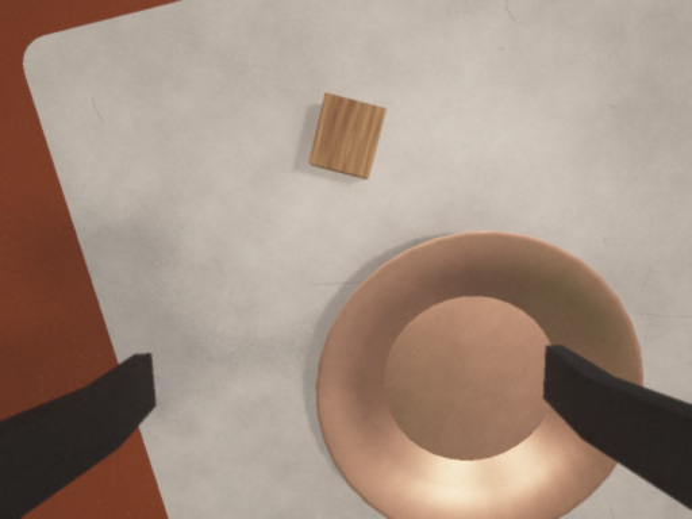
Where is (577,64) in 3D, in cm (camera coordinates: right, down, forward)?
(12.3, -10.4, 24.5)

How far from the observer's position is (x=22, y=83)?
0.806ft

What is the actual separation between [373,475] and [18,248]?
0.778 ft

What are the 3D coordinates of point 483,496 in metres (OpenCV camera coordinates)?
(0.080, 0.138, 0.268)

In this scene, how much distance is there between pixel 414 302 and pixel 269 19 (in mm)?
168

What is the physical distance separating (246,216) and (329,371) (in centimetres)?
9.6

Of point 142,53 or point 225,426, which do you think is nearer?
point 142,53

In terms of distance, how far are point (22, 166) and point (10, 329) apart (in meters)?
0.093

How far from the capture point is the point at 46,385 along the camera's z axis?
0.271 meters

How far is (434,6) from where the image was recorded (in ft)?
0.788

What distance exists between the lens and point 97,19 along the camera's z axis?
0.792 ft

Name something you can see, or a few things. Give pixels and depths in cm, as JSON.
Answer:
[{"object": "block", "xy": [346, 135], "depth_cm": 22.4}, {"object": "plate", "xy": [468, 379], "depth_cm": 26.6}]

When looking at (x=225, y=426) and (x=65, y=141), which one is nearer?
(x=65, y=141)

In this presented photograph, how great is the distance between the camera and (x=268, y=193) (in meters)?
0.254

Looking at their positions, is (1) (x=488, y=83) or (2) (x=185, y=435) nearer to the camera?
(1) (x=488, y=83)

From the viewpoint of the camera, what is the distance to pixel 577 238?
0.258 m

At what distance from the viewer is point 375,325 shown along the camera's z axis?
253 mm

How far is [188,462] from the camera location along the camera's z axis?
0.277 metres
